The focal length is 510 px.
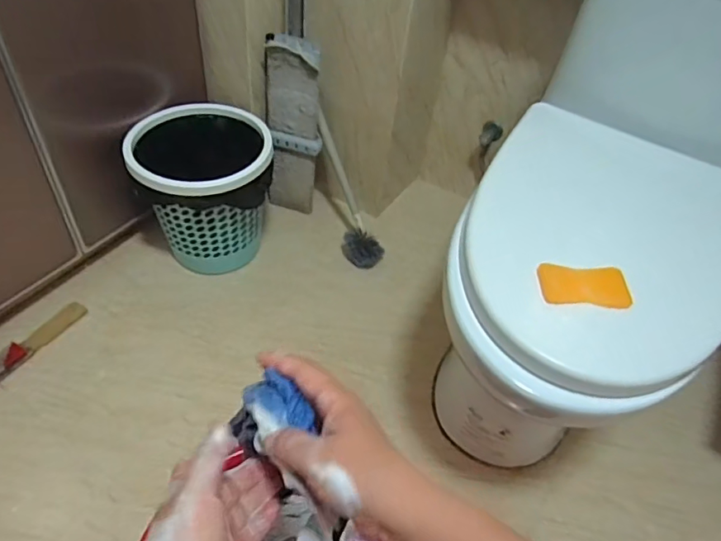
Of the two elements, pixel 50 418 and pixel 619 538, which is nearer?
pixel 619 538

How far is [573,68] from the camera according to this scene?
2.941 feet

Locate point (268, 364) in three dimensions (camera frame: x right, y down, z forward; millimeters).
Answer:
(-70, 71, 393)

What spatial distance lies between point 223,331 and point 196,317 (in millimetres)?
65

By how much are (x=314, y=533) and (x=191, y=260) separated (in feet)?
2.553

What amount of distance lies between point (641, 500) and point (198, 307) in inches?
34.35

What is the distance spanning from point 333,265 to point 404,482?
86.1cm

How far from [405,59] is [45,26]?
89.1 cm

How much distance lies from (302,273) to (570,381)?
0.700m

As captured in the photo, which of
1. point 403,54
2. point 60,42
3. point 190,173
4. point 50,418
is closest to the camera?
point 50,418

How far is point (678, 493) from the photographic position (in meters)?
0.868

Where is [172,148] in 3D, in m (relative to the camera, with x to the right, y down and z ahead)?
(-0.384, -0.249, 1.045)

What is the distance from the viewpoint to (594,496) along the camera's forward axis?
0.845m

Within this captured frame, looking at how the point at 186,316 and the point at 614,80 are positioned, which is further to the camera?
the point at 186,316

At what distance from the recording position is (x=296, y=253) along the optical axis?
3.843 ft

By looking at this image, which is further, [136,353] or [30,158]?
[136,353]

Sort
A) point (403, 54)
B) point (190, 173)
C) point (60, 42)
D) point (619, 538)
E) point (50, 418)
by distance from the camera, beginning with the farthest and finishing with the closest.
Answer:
1. point (60, 42)
2. point (190, 173)
3. point (403, 54)
4. point (50, 418)
5. point (619, 538)

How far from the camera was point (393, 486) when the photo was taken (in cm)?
31.5

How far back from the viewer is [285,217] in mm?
1229

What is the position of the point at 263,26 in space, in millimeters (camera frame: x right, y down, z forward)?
(-188, -472, 984)

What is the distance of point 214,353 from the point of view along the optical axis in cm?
97.7

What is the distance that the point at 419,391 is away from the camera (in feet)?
3.113

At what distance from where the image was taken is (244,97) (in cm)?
109.1
